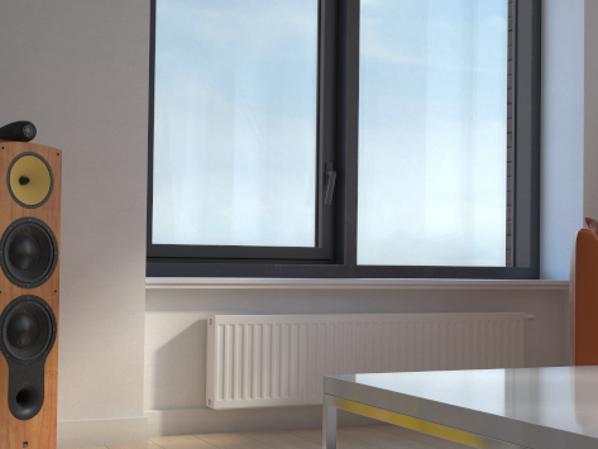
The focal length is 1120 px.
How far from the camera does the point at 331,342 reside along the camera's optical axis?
4474 millimetres

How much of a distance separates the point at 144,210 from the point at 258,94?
0.93 m

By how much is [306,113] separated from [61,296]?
1.44 meters

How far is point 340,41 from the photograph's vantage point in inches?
194

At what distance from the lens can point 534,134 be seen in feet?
17.1

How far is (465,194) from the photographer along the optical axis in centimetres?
521

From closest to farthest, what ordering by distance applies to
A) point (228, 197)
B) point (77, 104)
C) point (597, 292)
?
point (597, 292), point (77, 104), point (228, 197)

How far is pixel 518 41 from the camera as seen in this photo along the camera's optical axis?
5.32 meters

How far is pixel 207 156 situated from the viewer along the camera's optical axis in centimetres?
475

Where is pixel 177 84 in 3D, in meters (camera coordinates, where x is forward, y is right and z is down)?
(4.72, -0.50, -0.58)

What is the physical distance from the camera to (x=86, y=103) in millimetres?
4107

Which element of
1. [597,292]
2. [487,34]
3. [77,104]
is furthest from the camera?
[487,34]

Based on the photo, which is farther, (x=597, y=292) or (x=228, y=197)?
(x=228, y=197)

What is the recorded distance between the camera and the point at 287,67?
16.1 feet

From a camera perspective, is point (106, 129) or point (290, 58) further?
point (290, 58)

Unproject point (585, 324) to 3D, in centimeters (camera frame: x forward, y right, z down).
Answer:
(384, 100, 35)

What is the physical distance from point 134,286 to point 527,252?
1.97 metres

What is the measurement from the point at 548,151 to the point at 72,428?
2.49 m

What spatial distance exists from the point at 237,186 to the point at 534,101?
1.49 meters

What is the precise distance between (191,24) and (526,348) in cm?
202

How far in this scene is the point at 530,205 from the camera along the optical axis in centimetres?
519

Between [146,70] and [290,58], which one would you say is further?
[290,58]

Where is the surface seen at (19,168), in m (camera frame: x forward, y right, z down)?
(3.50, -0.84, -0.17)
